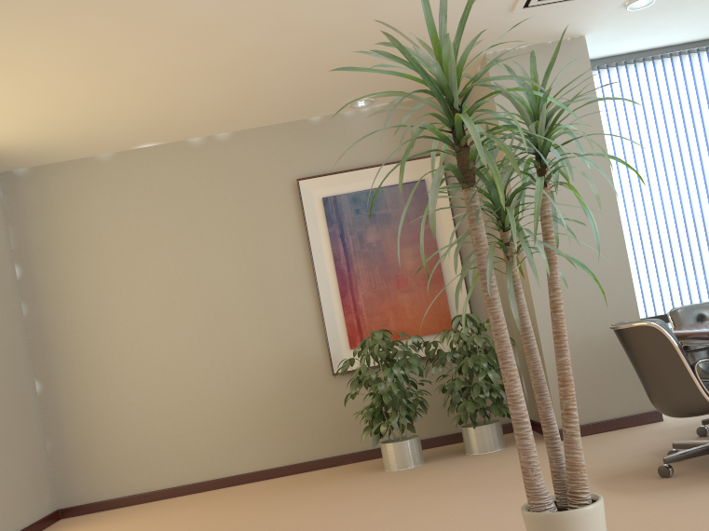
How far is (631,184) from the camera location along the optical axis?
23.6 feet

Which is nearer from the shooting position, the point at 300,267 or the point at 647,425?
the point at 647,425

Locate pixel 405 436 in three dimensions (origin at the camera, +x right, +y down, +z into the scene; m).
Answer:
(0.41, 1.37, 6.52)

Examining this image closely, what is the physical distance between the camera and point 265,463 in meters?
7.03

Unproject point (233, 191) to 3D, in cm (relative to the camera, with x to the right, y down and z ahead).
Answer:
(-106, -64, 727)

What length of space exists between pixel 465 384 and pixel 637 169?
2.60m

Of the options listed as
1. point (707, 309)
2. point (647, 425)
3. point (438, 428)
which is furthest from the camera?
point (438, 428)

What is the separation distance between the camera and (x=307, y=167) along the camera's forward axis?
7298mm

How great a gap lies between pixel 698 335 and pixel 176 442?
451 cm

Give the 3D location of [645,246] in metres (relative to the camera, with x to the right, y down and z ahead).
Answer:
(2.52, -0.16, 7.08)

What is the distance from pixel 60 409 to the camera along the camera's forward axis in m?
7.06

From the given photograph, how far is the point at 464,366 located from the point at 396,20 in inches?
99.6

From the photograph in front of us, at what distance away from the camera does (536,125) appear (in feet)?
8.16

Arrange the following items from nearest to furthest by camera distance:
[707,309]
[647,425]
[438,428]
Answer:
1. [707,309]
2. [647,425]
3. [438,428]

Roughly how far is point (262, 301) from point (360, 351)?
1.05 meters

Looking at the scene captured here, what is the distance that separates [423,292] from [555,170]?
471 centimetres

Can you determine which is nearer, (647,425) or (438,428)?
(647,425)

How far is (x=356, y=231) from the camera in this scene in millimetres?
7205

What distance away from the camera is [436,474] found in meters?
5.71

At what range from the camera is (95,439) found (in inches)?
277

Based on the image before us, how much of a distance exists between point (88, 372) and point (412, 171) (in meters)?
3.30

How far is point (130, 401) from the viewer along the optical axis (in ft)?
23.2

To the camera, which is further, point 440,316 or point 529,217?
point 440,316
